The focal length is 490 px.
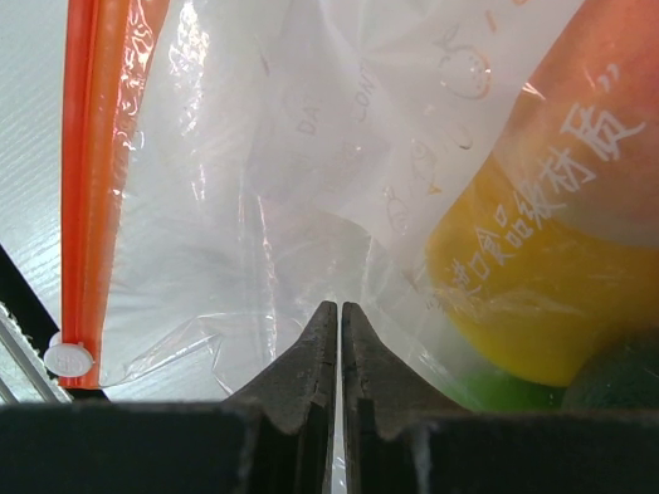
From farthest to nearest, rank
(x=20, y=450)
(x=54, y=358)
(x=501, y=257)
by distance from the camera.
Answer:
(x=54, y=358), (x=501, y=257), (x=20, y=450)

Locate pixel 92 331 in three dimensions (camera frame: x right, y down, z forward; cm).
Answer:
(-8.5, 3.0, 17.7)

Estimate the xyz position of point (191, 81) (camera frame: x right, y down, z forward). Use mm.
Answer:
(-56, -67, 200)

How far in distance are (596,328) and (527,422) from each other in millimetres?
87

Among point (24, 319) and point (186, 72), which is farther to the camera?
point (24, 319)

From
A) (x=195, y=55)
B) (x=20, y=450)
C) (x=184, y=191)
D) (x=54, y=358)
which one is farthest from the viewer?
(x=184, y=191)

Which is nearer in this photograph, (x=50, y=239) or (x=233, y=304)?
(x=233, y=304)

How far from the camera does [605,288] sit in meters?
0.10

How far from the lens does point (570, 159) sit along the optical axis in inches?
2.91

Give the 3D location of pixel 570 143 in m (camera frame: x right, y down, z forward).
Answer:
(0.036, -0.016, 0.073)

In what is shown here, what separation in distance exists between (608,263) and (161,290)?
0.20m

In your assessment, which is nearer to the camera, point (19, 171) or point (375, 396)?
point (375, 396)

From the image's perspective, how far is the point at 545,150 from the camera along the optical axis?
3.01 inches

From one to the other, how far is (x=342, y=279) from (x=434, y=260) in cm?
9.0

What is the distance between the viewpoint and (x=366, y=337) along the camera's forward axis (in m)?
0.11

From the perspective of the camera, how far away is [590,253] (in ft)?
0.30

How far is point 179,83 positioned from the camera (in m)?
0.20

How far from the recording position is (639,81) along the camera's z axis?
6.5cm

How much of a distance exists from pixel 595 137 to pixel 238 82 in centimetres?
15.4

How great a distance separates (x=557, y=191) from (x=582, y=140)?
0.01 metres

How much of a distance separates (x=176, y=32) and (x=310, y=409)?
0.565 ft

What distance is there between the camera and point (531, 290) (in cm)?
10.3

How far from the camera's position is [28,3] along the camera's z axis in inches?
8.32
